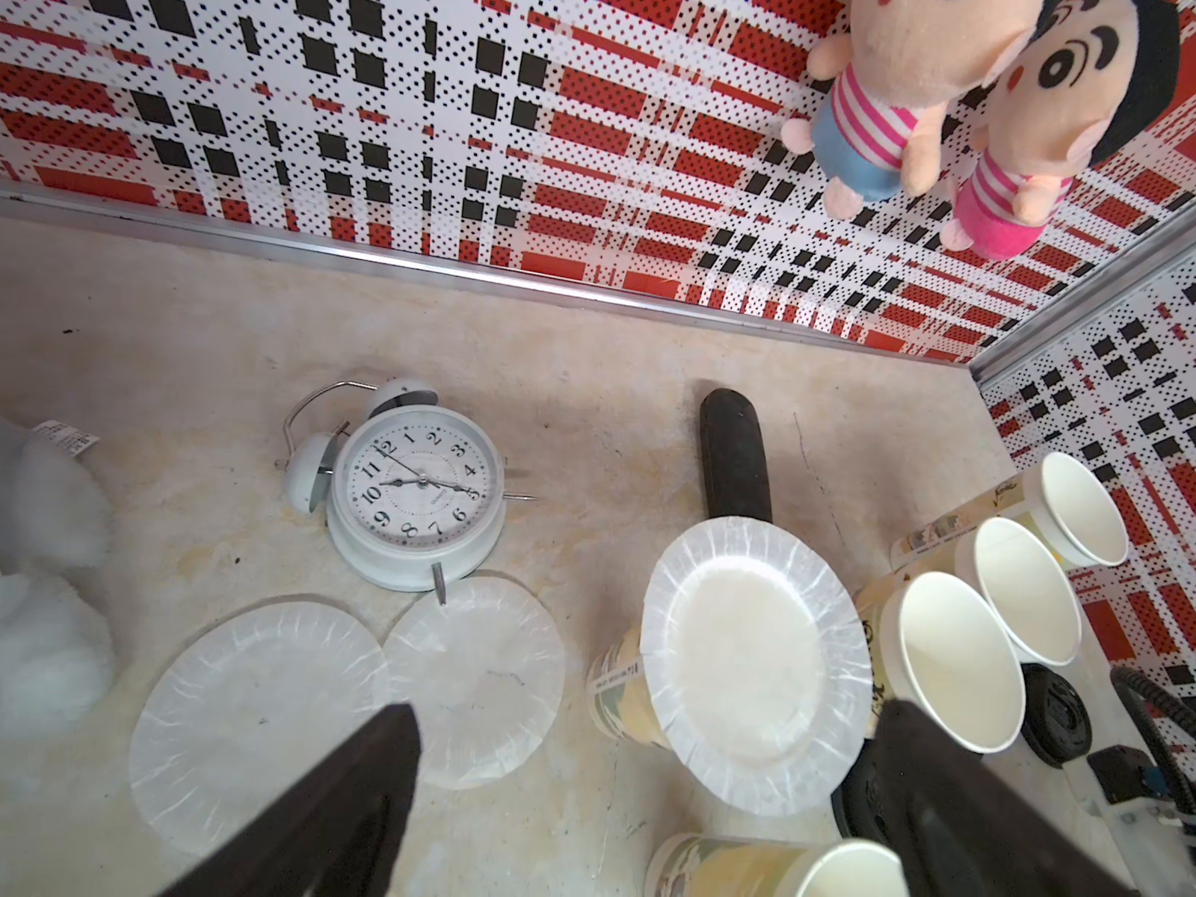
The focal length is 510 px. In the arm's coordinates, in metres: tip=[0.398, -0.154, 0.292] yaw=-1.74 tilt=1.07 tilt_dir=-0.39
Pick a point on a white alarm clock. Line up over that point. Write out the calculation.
White alarm clock: pixel (411, 484)
Spot straight below the gripper: (479, 767)
Offset right in the picture ≈ -0.074 m
Offset up in the picture ≈ 0.149 m
Picture right, in the arm's axes = (cos(yaw), sin(yaw)) = (cos(-1.74), sin(-1.74)) = (-0.168, -0.986)
Picture up, in the arm's axes = (-sin(yaw), cos(yaw)) = (0.986, -0.168)
Move = offset right × picture right + offset up × picture up = -0.074 × (-0.168, -0.986) + 0.149 × (0.986, -0.168) = (0.159, 0.048) m
Goal = tip + move = (0.398, -0.154) + (0.159, 0.048) = (0.557, -0.106) m
Length of the move = √(0.159² + 0.048²) = 0.166 m
Lined up before moving (within 0.02 m)? 0.166 ≥ 0.02, so no
